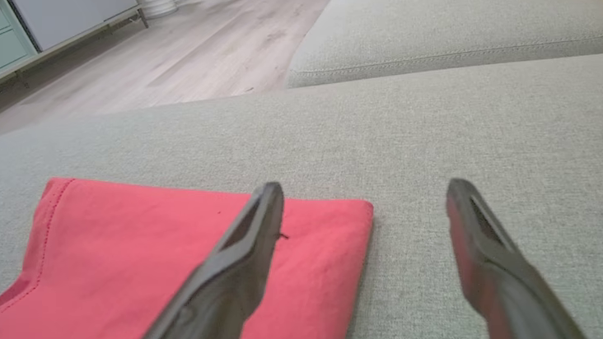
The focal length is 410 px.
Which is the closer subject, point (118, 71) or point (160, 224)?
point (160, 224)

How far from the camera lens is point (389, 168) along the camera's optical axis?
0.287 m

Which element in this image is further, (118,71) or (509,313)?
(118,71)

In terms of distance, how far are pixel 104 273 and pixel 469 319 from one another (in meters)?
0.194

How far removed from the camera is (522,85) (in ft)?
1.143

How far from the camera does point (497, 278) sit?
74 millimetres

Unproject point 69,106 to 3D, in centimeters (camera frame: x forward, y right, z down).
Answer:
(193.1, -101.8, -28.1)

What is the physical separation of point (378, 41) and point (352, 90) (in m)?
0.238

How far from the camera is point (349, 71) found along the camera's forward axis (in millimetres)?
617

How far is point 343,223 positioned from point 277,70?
1536mm

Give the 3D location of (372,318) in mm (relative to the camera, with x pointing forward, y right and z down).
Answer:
(202, 36, 75)

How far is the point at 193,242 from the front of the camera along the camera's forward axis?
0.234m

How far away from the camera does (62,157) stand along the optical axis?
46.5 centimetres

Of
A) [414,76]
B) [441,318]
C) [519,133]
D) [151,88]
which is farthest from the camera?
[151,88]

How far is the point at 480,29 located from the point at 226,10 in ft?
8.923

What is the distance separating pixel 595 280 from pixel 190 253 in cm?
20.8

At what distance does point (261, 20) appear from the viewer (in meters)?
2.494

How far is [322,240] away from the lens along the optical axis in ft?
0.732

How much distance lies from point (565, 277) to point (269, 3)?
2970 mm

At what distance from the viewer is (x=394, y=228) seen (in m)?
0.241

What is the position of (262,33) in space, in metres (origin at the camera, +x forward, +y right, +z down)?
(2.257, -0.210, -0.749)

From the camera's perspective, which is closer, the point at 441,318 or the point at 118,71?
the point at 441,318

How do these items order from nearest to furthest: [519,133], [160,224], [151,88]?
[160,224] < [519,133] < [151,88]
